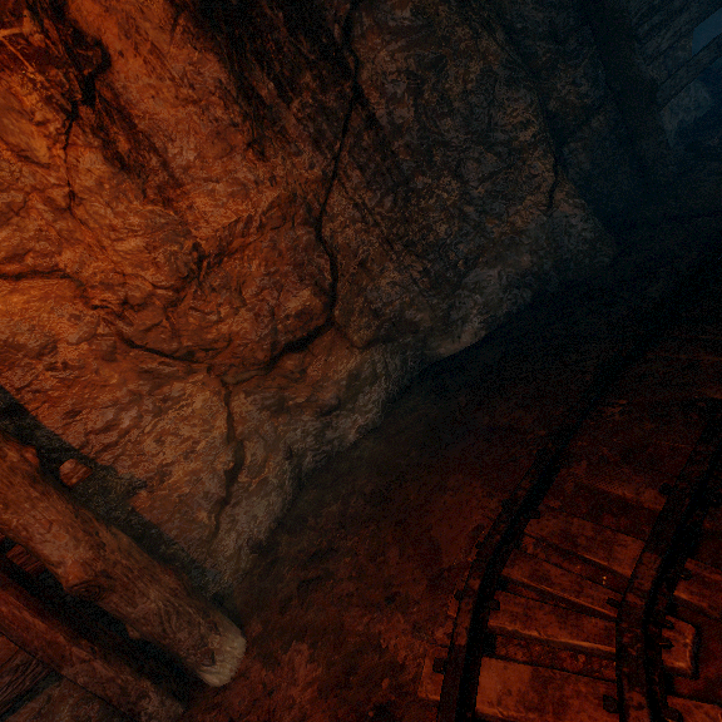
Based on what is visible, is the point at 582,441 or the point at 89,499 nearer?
the point at 582,441

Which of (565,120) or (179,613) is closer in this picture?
(179,613)

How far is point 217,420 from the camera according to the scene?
11.8 ft

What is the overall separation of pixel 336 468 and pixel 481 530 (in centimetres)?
189

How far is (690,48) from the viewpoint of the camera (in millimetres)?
6203

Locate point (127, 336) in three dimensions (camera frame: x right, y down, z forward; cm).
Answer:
(-178, -19, 305)

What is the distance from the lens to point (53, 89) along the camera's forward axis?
2278 mm

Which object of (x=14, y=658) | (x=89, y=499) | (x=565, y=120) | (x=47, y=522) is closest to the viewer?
(x=47, y=522)

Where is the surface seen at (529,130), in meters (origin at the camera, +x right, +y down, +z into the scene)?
(1.81, -2.47, 4.21)

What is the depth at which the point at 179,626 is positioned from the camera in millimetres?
2665

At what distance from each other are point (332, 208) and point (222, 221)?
107 centimetres

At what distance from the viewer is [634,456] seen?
2.29 m

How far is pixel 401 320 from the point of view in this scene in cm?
443

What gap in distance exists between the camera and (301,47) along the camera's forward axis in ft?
10.9

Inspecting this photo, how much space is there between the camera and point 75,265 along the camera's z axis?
2.76 meters

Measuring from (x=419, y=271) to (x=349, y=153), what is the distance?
1.36m

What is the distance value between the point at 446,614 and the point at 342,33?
4.50 m

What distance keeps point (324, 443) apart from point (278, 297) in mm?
1675

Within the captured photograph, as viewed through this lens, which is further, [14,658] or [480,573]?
[14,658]

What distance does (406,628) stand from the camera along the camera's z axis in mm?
2433

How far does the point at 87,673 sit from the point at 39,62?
3.60m

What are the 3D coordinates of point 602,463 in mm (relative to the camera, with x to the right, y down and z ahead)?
(1413, 595, 2366)

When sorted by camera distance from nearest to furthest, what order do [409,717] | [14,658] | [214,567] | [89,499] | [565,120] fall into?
[409,717] < [14,658] < [89,499] < [214,567] < [565,120]
